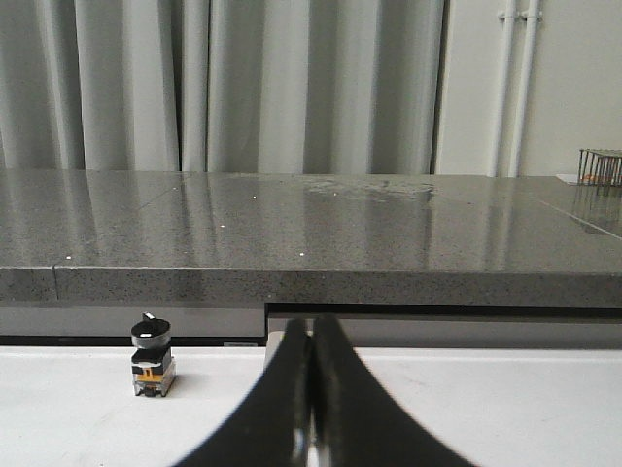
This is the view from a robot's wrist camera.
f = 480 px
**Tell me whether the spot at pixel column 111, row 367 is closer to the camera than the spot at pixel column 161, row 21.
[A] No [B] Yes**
[B]

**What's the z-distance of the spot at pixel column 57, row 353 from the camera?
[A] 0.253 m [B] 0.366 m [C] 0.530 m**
[C]

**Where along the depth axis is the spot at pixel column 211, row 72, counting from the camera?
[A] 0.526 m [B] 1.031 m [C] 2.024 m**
[B]

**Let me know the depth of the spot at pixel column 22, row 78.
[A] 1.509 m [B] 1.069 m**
[B]

